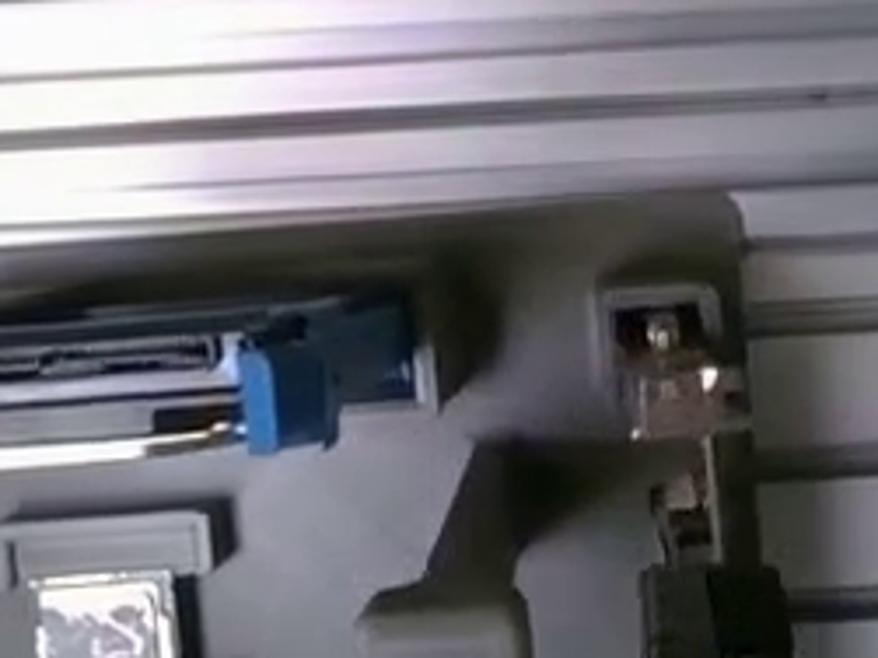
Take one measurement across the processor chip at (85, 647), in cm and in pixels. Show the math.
Real size ≈ 3.6 cm
Opposite edges: (36, 651), (176, 641)
Apparent size = √((176 − 36)² + (651 − 641)²) = 140 px
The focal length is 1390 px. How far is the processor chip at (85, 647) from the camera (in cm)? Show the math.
Depth = focal length × real size / apparent size = 1390 × 3.6 / 140 = 35.7 cm
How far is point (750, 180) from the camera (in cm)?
37.2
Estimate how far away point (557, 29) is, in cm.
37.1
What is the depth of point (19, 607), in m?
0.36
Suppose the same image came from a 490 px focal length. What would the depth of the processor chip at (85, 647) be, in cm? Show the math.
Depth = focal length × real size / apparent size = 490 × 3.6 / 140 = 12.6 cm
